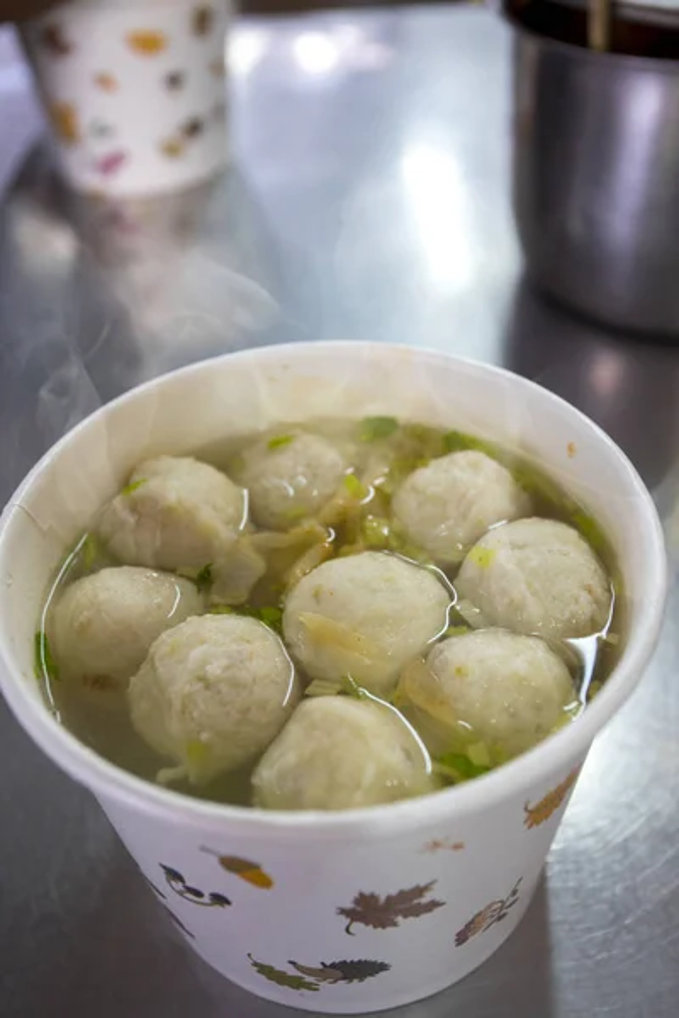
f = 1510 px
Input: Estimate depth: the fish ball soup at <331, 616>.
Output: about 12.0 inches
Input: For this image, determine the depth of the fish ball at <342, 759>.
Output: about 10.5 inches
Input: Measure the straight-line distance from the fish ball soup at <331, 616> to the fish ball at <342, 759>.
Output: about 1.7 inches
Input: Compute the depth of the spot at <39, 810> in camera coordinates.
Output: about 13.9 inches
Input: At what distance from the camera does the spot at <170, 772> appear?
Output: about 11.2 inches
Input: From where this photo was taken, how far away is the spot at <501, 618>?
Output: about 12.2 inches
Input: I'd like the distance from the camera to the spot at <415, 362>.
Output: about 13.3 inches
